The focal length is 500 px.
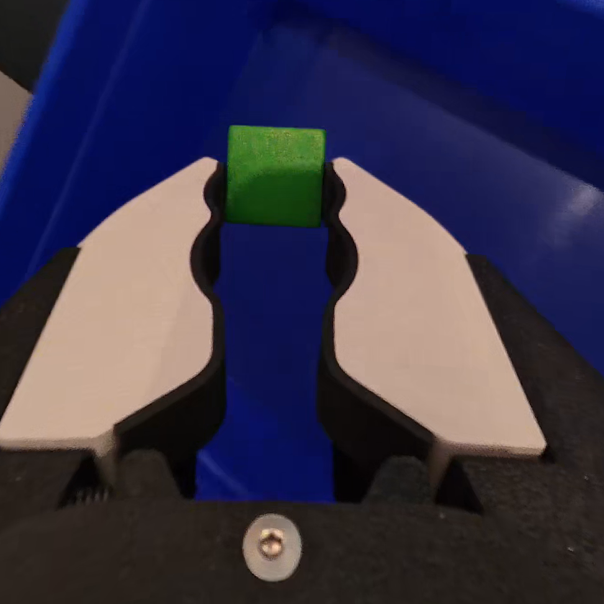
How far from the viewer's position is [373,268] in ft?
0.301

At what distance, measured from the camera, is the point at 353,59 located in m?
0.212

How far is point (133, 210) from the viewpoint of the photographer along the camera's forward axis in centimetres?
10.1

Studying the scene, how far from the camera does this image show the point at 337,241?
10.1 centimetres

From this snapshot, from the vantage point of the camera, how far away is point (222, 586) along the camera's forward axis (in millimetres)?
53

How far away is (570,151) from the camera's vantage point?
19.5 centimetres

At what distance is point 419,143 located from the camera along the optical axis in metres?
0.213

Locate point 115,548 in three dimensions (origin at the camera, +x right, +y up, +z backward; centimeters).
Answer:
(-1.8, -2.3, -5.5)

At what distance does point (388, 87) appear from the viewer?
0.211m

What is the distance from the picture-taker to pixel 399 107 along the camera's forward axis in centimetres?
21.2
